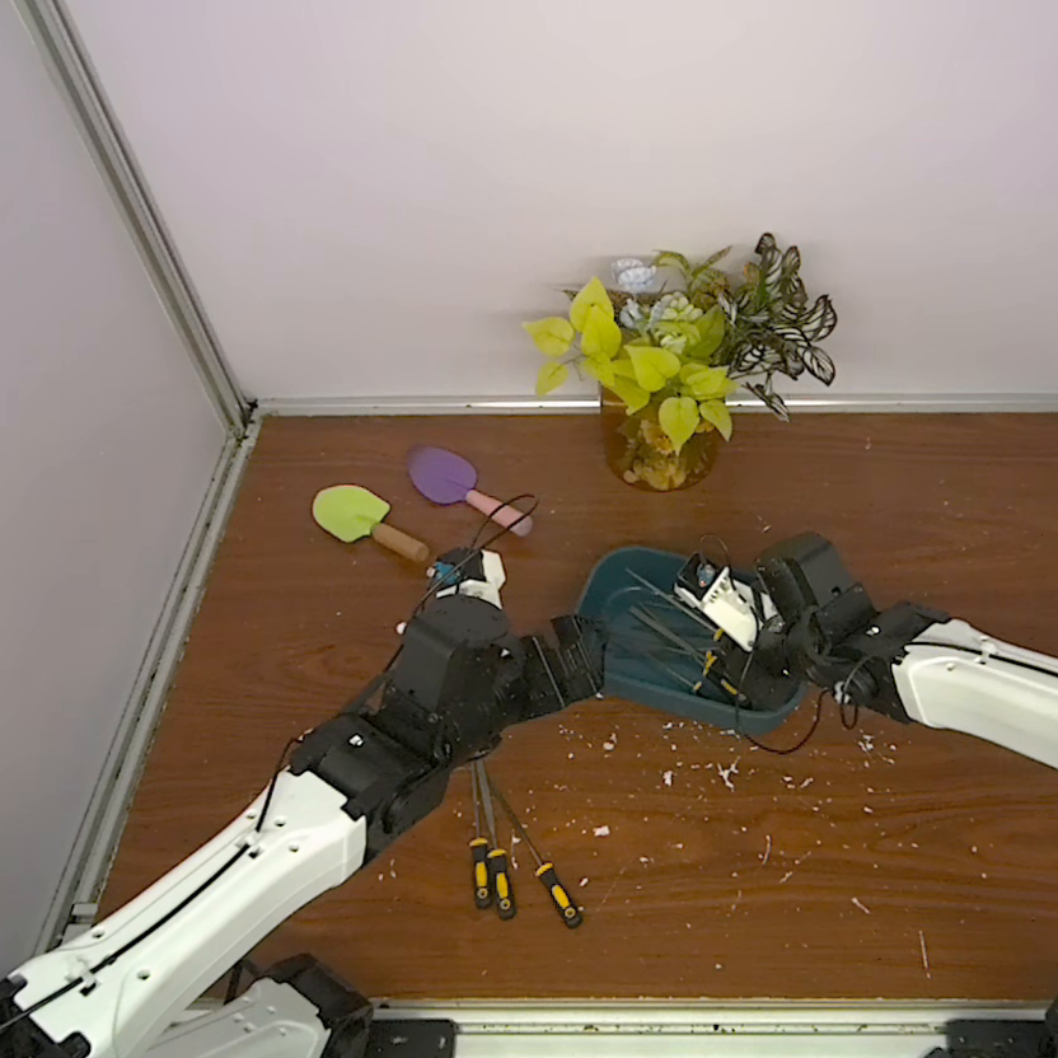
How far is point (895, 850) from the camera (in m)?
0.866
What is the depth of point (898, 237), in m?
1.064
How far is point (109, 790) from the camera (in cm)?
96.3
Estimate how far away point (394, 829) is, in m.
0.575
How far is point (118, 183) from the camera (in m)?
0.978
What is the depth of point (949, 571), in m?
1.080
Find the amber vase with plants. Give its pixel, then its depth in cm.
(674, 338), 103.8 cm
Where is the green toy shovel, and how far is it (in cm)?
(354, 515), 112.6 cm
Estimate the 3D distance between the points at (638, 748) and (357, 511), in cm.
45.7
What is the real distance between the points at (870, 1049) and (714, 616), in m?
0.380
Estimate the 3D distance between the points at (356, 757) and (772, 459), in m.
0.723
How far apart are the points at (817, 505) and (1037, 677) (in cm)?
59.0
